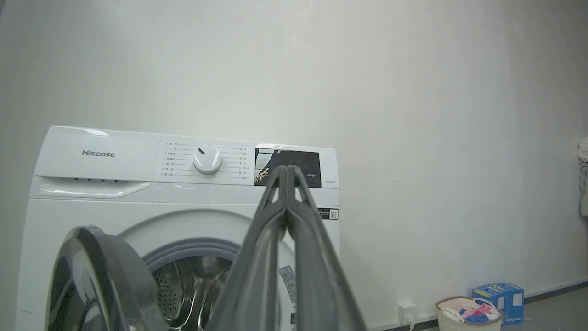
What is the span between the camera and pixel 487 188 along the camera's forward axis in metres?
1.285

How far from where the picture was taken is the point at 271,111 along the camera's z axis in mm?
1076

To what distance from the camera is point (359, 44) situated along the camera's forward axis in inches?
46.69

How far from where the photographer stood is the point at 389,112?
1188 mm

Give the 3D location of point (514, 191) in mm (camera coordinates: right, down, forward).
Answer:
(1378, 191, 1326)

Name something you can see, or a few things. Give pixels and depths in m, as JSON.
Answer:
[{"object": "control panel", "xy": [198, 161], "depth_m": 0.452}]

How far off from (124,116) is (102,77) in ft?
0.651

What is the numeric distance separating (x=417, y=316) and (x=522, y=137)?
50.11 inches

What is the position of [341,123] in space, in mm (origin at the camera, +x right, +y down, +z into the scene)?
(248, -184, 1133)

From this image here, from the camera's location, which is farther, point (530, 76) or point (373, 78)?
point (530, 76)

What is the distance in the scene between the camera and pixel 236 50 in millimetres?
1069

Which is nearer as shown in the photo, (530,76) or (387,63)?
(387,63)

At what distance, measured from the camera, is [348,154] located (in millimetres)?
1129

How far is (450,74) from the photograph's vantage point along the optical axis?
127.4cm

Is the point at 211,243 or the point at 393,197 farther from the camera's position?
the point at 393,197

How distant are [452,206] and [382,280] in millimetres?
577

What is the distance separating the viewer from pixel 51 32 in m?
0.911

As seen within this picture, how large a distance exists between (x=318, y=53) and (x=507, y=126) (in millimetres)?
1265
